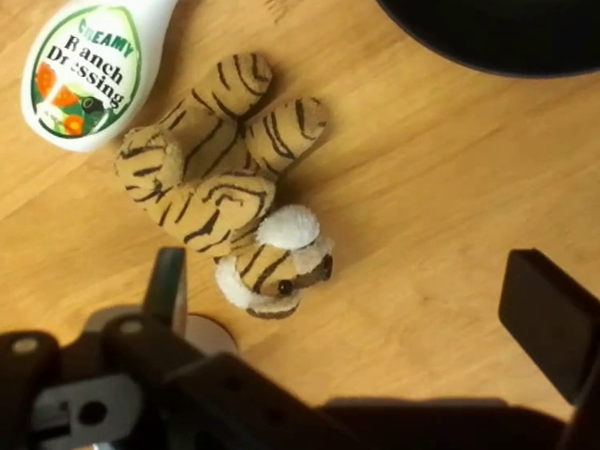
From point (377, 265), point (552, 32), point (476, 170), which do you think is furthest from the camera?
point (377, 265)

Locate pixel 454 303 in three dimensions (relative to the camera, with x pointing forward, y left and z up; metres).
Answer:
(0.358, -0.088, -0.045)

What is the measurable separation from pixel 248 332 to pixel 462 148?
167 millimetres

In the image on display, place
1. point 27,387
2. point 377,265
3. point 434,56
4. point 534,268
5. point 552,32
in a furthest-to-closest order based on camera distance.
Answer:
point 377,265 → point 434,56 → point 552,32 → point 534,268 → point 27,387

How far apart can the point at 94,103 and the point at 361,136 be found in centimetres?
14.1

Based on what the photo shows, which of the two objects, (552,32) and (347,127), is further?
(347,127)

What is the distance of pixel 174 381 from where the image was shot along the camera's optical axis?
0.303ft

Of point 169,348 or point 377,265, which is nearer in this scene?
point 169,348

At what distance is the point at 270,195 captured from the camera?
25.6 cm

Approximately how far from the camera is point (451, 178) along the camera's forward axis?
0.331 m

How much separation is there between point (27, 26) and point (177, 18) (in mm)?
86

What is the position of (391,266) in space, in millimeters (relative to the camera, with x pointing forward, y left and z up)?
(352, -52, -24)

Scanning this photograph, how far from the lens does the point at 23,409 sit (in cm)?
8.8

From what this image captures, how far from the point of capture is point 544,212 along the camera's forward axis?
0.336 meters

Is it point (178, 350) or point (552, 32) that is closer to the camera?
point (178, 350)

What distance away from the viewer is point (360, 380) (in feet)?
1.250

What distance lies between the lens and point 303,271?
29.4cm

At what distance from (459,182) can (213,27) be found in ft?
0.513

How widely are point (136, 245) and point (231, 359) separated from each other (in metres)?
0.273

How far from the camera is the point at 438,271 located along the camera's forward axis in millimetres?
351

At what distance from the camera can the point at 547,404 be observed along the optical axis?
379mm

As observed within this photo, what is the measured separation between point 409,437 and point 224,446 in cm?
2.8

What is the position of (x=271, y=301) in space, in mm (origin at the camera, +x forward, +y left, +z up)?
(300, 15, -39)
